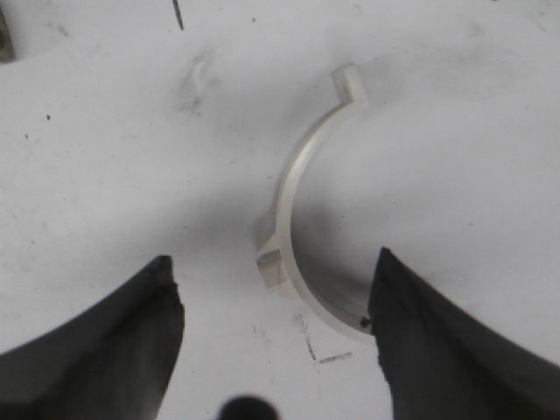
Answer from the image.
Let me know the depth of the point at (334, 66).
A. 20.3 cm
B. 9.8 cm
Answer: A. 20.3 cm
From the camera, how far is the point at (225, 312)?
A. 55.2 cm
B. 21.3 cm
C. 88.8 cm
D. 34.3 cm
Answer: B. 21.3 cm
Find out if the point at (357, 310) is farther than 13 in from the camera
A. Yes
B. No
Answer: B. No
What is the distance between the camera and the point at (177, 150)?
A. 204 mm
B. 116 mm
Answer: A. 204 mm
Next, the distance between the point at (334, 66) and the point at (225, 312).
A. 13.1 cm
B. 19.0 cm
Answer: A. 13.1 cm
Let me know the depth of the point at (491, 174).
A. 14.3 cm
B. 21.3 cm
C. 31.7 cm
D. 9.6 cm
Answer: B. 21.3 cm
